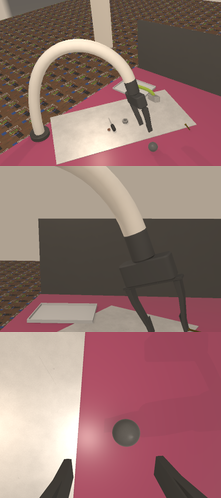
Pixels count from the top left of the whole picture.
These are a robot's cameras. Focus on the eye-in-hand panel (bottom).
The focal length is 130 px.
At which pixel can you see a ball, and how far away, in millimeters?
(126,432), 166 millimeters

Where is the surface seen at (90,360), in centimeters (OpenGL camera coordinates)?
(-2.8, 7.6, -17.1)

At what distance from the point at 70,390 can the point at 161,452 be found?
0.656 feet

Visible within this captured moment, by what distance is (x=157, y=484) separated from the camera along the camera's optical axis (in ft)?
0.83

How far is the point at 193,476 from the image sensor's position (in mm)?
292

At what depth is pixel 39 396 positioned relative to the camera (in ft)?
0.50

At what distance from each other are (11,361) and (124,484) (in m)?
0.24

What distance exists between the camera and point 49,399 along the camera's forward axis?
0.16m

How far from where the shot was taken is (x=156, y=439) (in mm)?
236

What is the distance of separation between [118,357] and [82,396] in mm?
78

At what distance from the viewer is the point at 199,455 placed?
28.8cm

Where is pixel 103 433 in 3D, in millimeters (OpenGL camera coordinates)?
(-11, -28, -195)

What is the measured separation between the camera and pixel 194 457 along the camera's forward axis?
283 millimetres

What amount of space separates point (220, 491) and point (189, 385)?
0.29 metres

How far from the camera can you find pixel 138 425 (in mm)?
217
